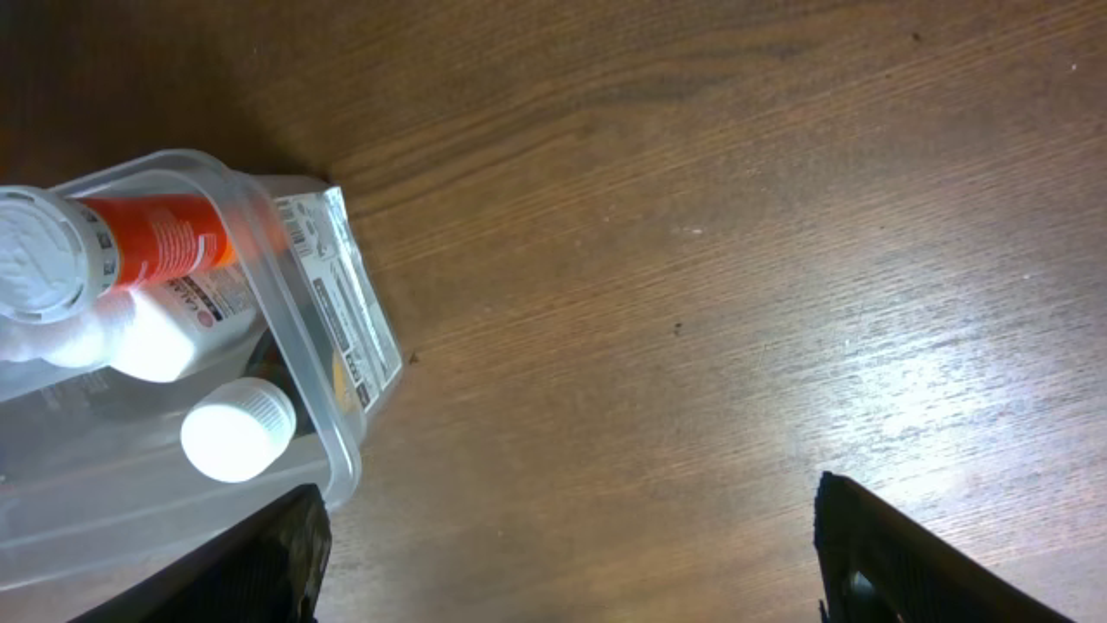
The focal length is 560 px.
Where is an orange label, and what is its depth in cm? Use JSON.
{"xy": [166, 225], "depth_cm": 16.7}
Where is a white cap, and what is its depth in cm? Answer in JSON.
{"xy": [239, 424], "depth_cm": 17.7}
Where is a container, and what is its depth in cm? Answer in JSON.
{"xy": [109, 500], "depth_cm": 28.1}
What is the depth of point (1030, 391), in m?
0.272
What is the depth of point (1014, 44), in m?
0.233
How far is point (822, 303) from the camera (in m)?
0.268
